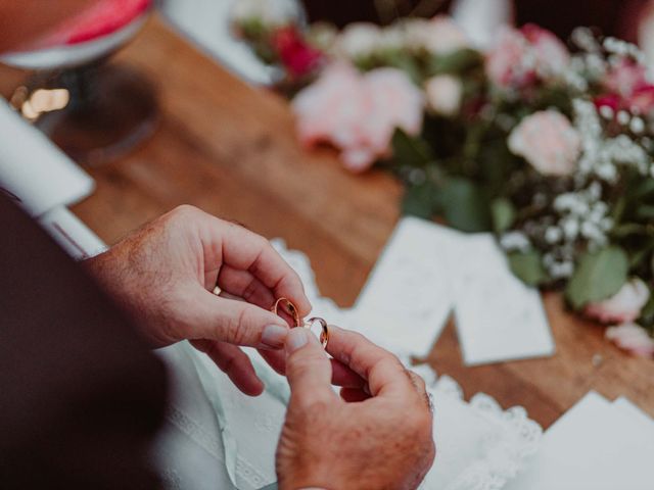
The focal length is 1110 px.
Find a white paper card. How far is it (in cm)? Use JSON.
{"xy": [409, 289], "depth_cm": 97.3}
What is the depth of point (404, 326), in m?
0.94
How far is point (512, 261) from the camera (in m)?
0.97
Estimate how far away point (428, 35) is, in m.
1.14
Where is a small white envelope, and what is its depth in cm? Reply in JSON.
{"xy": [496, 307], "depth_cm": 95.9}
